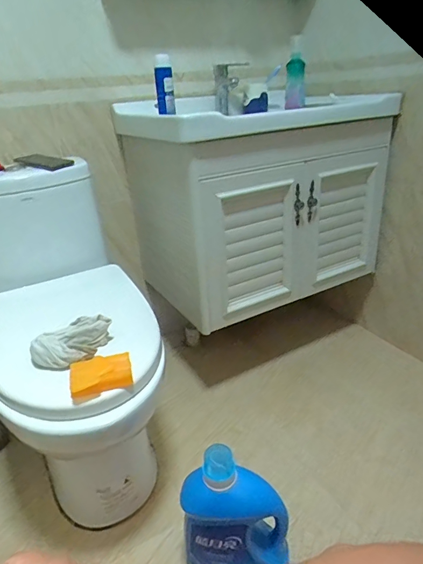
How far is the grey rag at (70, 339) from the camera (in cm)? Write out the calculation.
Endpoints: (30, 358), (111, 322)
Actual size ≈ 16.4 cm
Size in pixels = √((111 − 30)² + (358 − 322)²) = 89 px
Focal length ≈ 390 px
Distance from the camera = focal length × actual size ÷ size in pixels = 390 × 16.4 ÷ 89 = 71.9 cm
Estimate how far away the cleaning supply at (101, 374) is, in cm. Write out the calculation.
Endpoints: (69, 384), (131, 366)
Actual size ≈ 11.0 cm
Size in pixels = √((131 − 69)² + (384 − 366)²) = 65 px
Distance from the camera = focal length × actual size ÷ size in pixels = 390 × 11.0 ÷ 65 = 66.0 cm
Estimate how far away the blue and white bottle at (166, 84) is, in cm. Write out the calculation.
Endpoints: (161, 54), (166, 115)
Actual size ≈ 15.7 cm
Size in pixels = √((166 − 161)² + (115 − 54)²) = 61 px
Distance from the camera = focal length × actual size ÷ size in pixels = 390 × 15.7 ÷ 61 = 100.4 cm
